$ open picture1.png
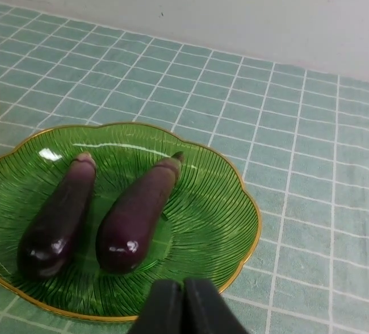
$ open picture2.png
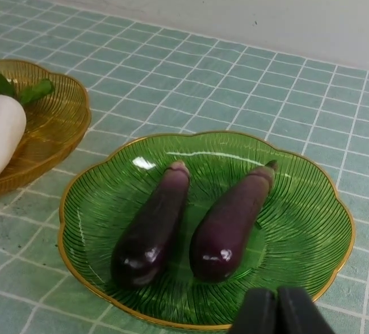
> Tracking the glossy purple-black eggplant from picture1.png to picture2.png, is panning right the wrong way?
no
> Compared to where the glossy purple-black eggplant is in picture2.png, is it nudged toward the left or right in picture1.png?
left
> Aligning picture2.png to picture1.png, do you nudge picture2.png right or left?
left
